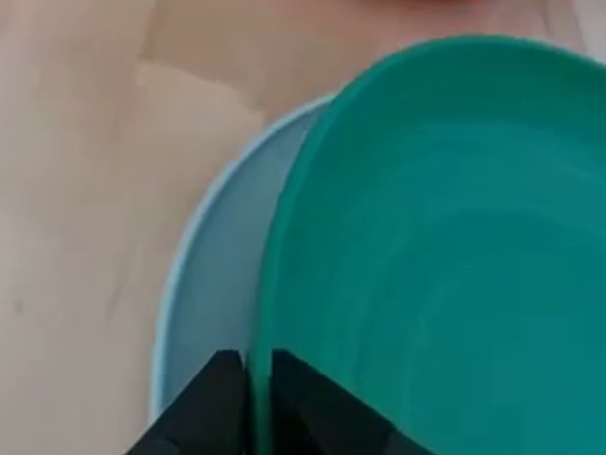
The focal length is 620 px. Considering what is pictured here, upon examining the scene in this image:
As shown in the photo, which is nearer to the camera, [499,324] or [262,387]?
[262,387]

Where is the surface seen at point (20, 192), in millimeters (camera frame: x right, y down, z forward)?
(-81, -10, 167)

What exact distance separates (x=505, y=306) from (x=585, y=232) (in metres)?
0.040

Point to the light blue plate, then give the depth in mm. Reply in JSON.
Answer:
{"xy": [205, 280], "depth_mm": 171}

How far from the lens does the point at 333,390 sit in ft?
0.289

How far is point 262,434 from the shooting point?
3.46 inches

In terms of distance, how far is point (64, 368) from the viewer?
145mm

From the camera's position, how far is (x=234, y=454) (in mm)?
67

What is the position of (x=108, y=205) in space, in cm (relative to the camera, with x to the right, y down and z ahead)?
(-5.7, -0.7, 17.7)

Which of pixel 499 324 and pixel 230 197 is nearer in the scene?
pixel 499 324

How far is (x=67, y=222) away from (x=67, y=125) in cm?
3.7

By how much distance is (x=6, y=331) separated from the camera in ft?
0.470

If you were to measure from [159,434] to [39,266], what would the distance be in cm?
10.4

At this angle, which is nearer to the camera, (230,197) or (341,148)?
(341,148)

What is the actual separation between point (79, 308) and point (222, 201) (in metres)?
0.056

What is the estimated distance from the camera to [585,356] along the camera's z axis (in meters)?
0.173

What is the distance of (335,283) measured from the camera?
0.144 m

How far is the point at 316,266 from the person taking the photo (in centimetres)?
14.1
